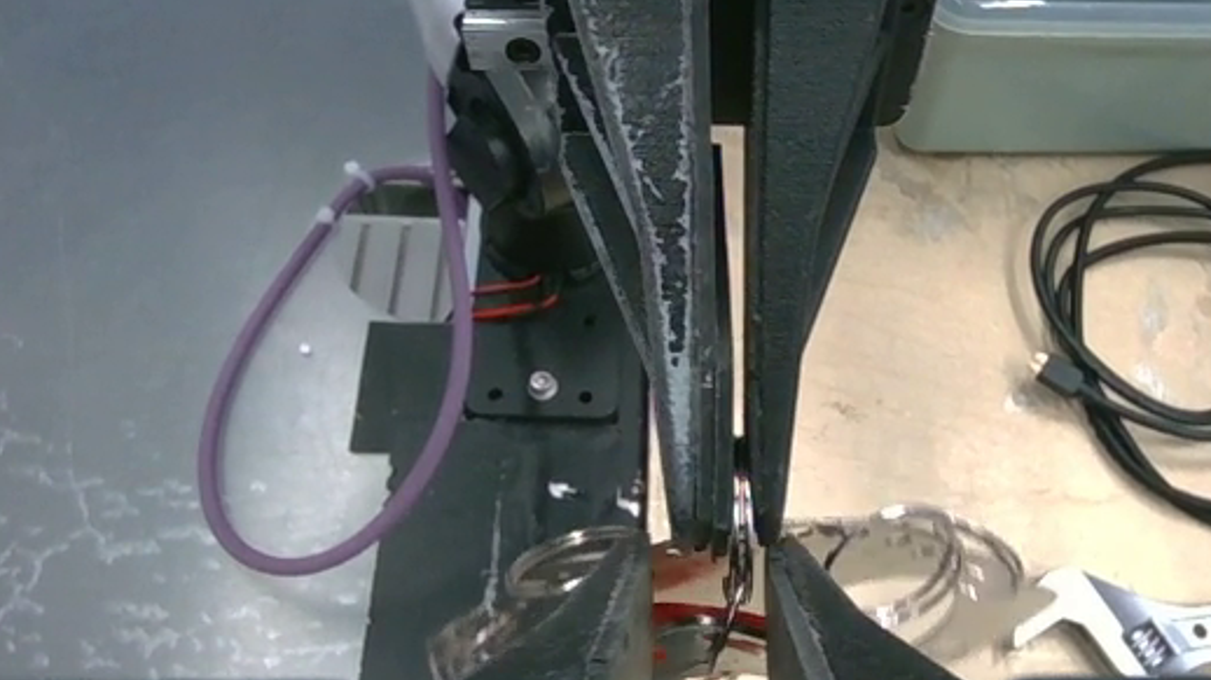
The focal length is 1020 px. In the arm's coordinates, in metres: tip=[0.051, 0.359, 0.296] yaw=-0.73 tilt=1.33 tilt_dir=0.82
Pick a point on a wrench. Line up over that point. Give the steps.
Wrench: pixel (1153, 639)
Going straight down, the gripper lands at: (709, 528)
Gap right in the image: about 0.211 m
Gap up in the image: about 0.056 m, after correcting for the viewing angle (in raw pixels, the point is below the landing spot)
Image right, in the arm's axes = (cos(yaw), sin(yaw)) = (cos(-0.73), sin(-0.73)) = (0.745, -0.667)
Image up, in the arm's axes = (-sin(yaw), cos(yaw)) = (0.667, 0.745)
Move = gap right * image right + gap up * image up = 0.211 * (0.745, -0.667) + 0.056 * (0.667, 0.745) = (0.195, -0.099) m
New position = tip + move = (0.051, 0.359) + (0.195, -0.099) = (0.246, 0.260) m
Distance to move = sqrt(0.195^2 + (-0.099)^2) = 0.219 m
Lined up to begin with (within 0.02 m)? 0.219 >= 0.02, so no
